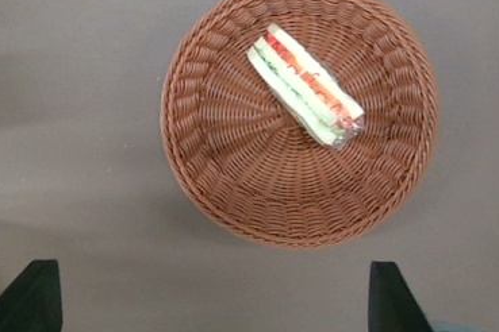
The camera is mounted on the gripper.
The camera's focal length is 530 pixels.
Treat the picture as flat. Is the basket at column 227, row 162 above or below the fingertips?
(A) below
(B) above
(B) above

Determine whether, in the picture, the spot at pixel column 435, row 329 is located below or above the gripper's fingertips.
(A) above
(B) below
(B) below

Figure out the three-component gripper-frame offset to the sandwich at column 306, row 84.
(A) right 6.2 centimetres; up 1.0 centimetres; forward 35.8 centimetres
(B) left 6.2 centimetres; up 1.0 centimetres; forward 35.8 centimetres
(A) right 6.2 centimetres; up 1.0 centimetres; forward 35.8 centimetres

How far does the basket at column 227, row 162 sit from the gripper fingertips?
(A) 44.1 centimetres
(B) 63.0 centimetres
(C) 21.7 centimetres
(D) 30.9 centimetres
(A) 44.1 centimetres

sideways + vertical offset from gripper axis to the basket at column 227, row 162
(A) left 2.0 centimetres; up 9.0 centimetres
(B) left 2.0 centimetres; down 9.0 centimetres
(B) left 2.0 centimetres; down 9.0 centimetres

